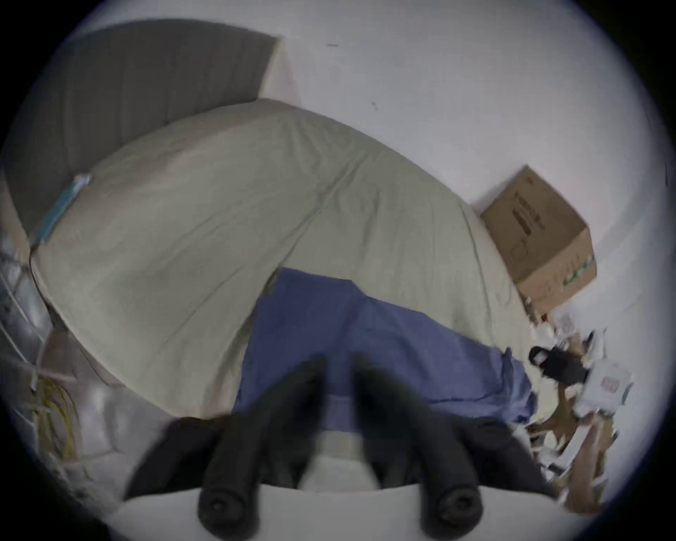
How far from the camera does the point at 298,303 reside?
0.218 m

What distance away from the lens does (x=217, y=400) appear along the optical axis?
0.130m

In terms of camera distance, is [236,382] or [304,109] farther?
[304,109]

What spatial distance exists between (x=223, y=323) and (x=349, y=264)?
0.186m

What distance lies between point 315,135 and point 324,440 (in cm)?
74.7

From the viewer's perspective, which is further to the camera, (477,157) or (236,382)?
(477,157)

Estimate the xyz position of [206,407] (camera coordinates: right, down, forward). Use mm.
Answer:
(-114, 118, 122)

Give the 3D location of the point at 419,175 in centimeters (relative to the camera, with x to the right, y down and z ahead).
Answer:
(37.0, -44.2, 80.5)

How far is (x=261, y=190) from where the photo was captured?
304 mm

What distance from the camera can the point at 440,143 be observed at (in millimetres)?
834

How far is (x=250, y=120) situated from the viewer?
18.87 inches

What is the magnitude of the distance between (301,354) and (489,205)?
1.420m

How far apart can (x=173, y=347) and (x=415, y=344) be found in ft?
0.929

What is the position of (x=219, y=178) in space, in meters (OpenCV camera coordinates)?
(-0.203, -0.158, 0.280)

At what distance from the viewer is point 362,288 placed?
27.5cm

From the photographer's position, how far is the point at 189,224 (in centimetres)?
21.2

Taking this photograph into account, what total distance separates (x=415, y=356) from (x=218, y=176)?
1.369ft

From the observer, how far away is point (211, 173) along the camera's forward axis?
0.279m

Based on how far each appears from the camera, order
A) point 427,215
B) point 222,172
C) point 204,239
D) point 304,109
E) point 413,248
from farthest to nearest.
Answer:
1. point 304,109
2. point 427,215
3. point 413,248
4. point 222,172
5. point 204,239

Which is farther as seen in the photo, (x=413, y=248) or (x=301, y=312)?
(x=413, y=248)

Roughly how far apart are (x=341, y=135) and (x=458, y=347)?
79.7 cm

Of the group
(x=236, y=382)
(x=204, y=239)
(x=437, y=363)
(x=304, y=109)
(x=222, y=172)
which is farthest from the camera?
(x=304, y=109)

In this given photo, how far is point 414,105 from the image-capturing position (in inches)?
28.23
